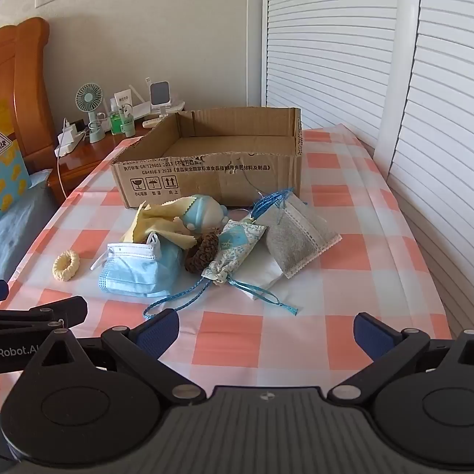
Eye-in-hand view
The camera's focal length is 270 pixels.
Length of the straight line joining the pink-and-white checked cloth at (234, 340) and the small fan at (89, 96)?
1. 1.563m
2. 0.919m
2.
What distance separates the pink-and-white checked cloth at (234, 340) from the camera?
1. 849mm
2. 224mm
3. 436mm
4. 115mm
2.
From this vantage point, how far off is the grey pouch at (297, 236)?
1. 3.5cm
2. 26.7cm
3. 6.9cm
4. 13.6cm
2.
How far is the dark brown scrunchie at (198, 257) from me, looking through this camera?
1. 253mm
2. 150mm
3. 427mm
1.
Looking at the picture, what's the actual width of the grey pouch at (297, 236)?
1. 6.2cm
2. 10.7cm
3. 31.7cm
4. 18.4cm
1.
